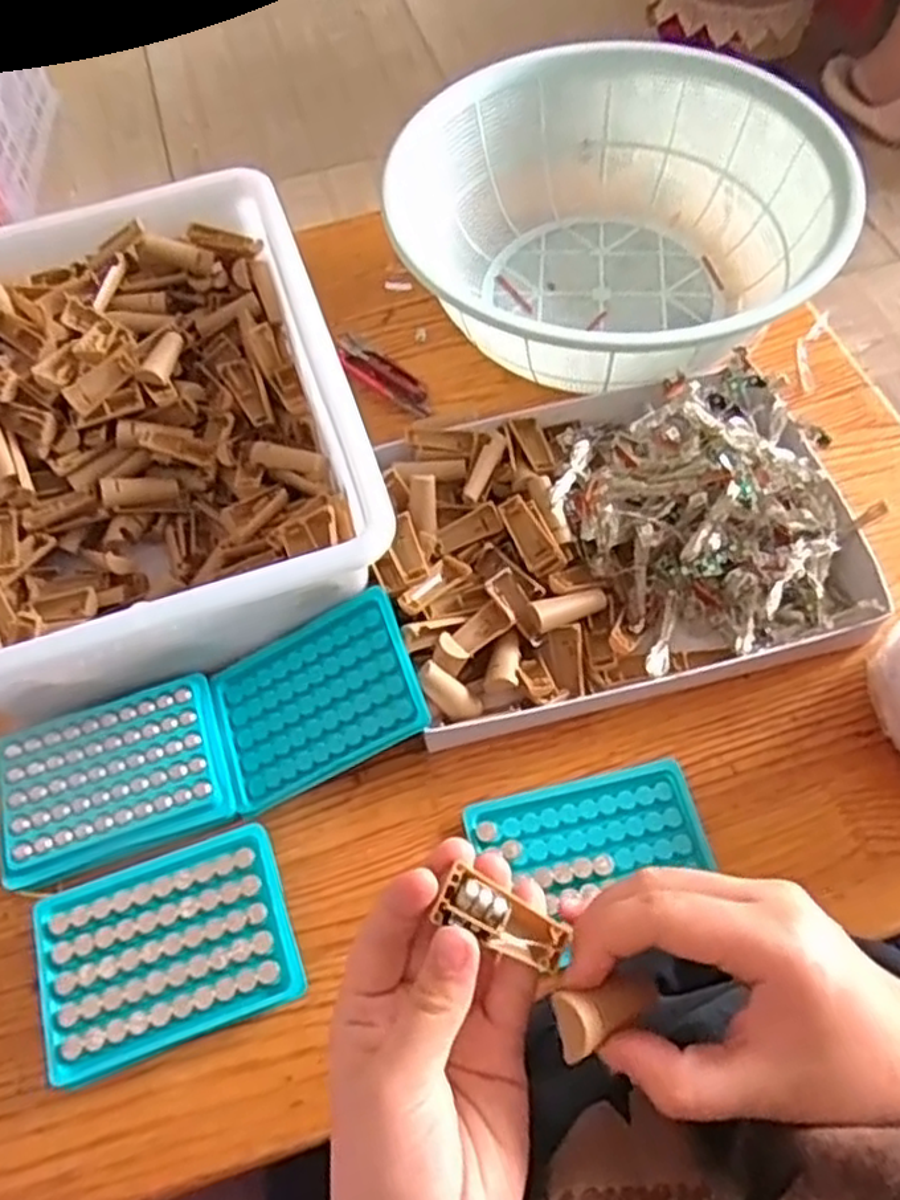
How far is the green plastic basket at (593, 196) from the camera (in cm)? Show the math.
Edge pixels: (381, 209), (866, 209)
Actual size ≈ 37.7 cm
Size in the image = 866 - 381 = 485 px
Focal length ≈ 830 px
Depth = focal length · actual size / size in the image = 830 · 37.7 / 485 = 64.5 cm
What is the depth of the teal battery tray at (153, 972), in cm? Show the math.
Edge pixels: (38, 1002), (288, 911)
Actual size ≈ 14.3 cm
Size in the image = √((288 - 38)² + (1002 - 911)²) = 266 px
Depth = focal length · actual size / size in the image = 830 · 14.3 / 266 = 44.6 cm
